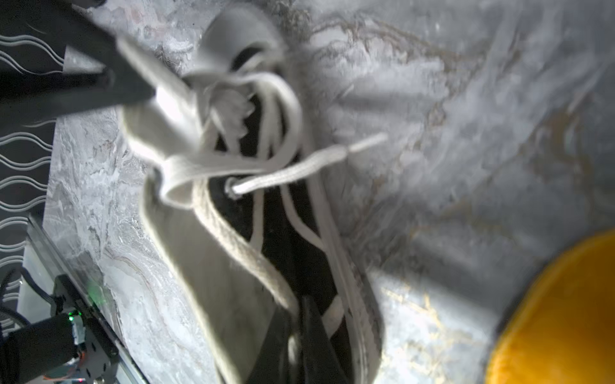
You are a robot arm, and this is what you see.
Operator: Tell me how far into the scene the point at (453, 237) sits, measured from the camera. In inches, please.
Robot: About 4.6 inches.
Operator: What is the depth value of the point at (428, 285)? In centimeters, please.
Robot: Its depth is about 12.1 centimeters.
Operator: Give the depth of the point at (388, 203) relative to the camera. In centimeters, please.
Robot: Somewhere near 13.0 centimeters.
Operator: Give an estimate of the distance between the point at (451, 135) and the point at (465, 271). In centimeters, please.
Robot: It's about 6.8 centimeters.
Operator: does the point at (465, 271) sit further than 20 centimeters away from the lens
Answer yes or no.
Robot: no
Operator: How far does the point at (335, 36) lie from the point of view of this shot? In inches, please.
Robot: The camera is 5.8 inches from the point at (335, 36).
